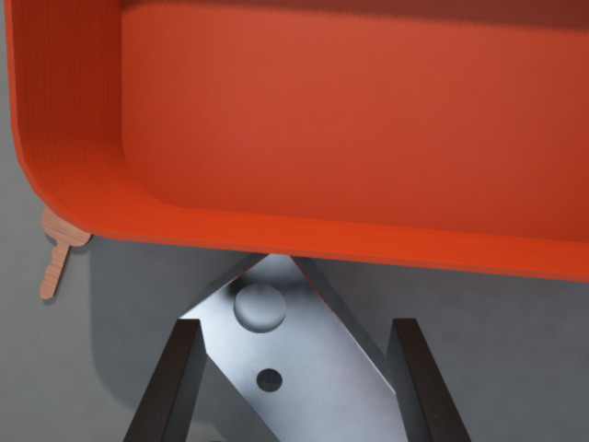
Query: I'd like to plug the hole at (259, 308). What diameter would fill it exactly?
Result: about 21 mm
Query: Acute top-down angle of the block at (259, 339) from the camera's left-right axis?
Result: about 53°
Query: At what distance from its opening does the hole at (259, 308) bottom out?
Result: about 3 mm
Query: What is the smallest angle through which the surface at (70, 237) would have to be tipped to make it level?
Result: about 0°
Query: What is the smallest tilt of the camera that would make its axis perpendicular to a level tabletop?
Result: about 10°
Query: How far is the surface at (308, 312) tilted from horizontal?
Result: about 0°
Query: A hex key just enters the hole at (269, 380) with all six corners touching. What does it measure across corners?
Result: about 11 mm
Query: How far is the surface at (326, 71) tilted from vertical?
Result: about 90°
